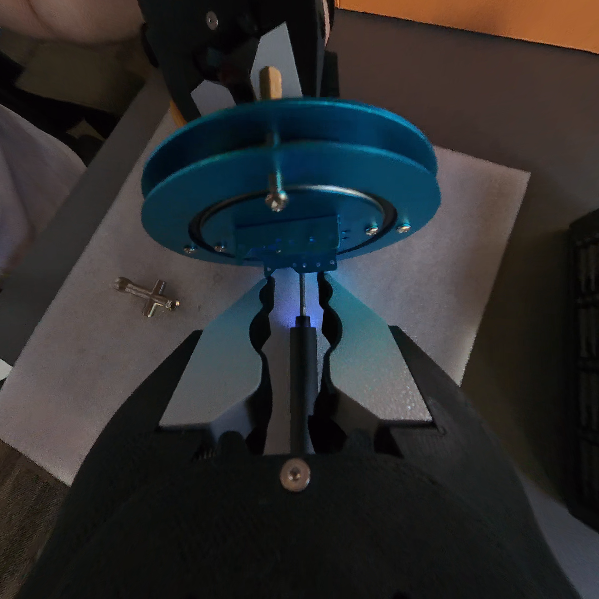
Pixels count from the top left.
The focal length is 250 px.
In the comparison between point (221, 233) and the black precision screwdriver @ (303, 372), the closer to the camera is point (221, 233).
The small blue perforated bracket @ (301, 264) appears at a camera distance of 5.0 inches.
The distance between the lens and point (270, 448) is 6.1 inches.
From the lens, the assembly @ (291, 155) is about 2.4 inches away.
From the look of it, point (32, 372) is 7.0 inches from the camera.
